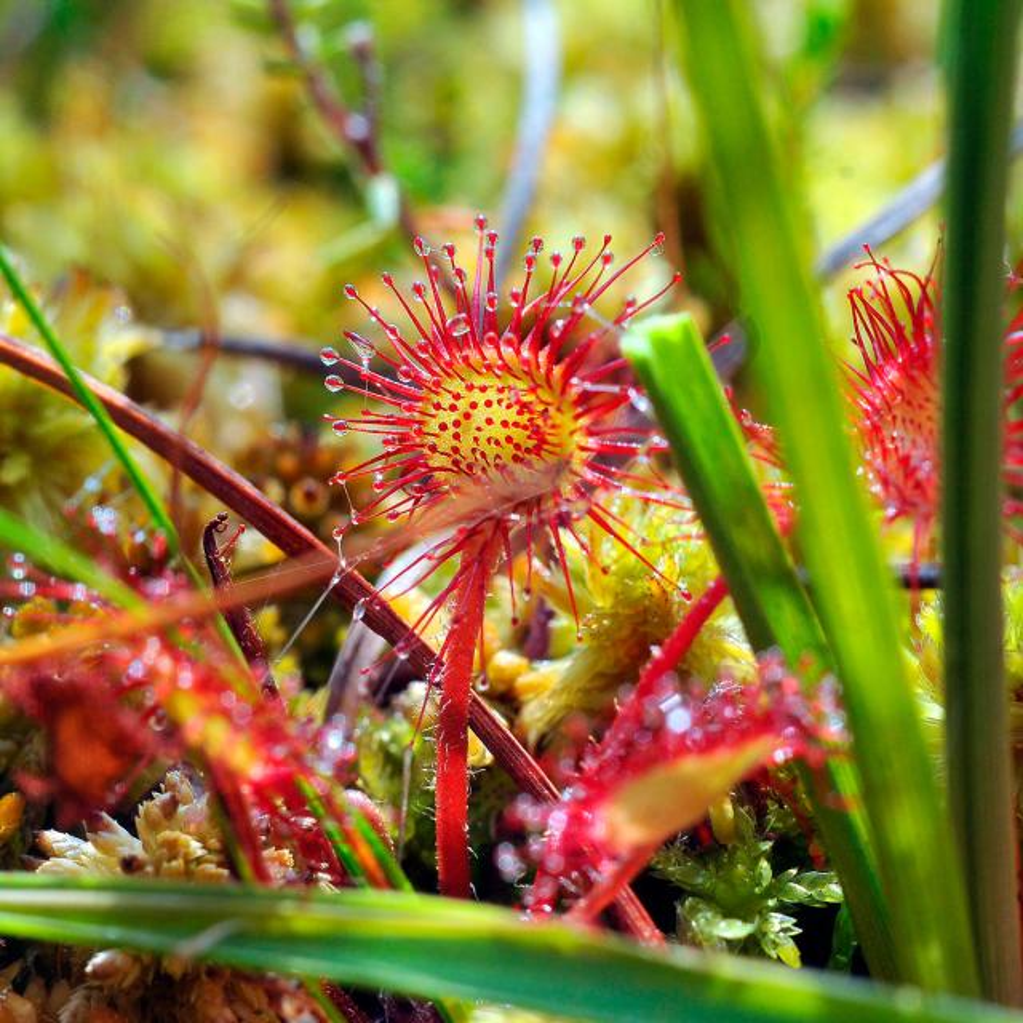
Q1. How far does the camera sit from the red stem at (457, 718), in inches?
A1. Depth: 2.9 in.

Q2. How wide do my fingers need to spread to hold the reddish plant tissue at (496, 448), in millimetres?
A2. About 15 mm.

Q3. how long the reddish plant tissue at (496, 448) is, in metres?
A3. Best guess, 0.029 m.

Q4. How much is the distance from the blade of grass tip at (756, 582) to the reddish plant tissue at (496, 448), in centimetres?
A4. That's roughly 1.6 cm.

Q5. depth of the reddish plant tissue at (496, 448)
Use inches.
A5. 3.0 in.

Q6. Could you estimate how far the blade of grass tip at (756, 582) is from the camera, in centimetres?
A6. About 6.5 cm from the camera.

